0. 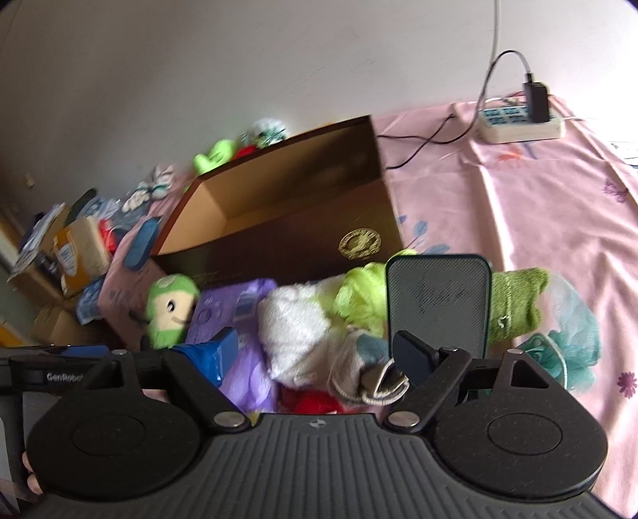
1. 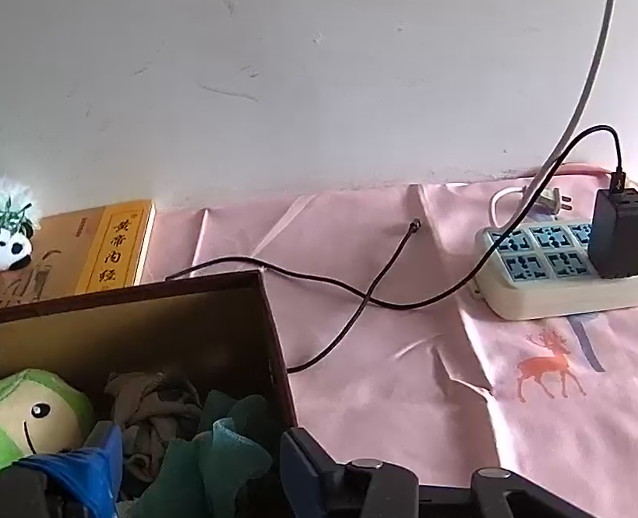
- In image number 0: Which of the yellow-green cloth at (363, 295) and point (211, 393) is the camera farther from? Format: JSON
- {"result": "yellow-green cloth at (363, 295)"}
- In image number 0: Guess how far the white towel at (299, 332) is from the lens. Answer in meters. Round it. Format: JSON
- {"result_m": 0.23}
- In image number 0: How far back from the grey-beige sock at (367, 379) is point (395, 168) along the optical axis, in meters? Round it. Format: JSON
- {"result_m": 0.25}
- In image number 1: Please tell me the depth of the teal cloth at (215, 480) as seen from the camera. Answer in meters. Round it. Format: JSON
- {"result_m": 0.25}
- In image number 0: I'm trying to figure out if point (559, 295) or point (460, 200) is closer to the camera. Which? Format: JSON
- {"result": "point (559, 295)"}
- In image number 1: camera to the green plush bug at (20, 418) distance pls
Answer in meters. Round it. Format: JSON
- {"result_m": 0.29}
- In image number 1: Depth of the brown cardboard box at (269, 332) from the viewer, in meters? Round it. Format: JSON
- {"result_m": 0.30}
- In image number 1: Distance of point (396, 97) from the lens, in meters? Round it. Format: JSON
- {"result_m": 0.57}
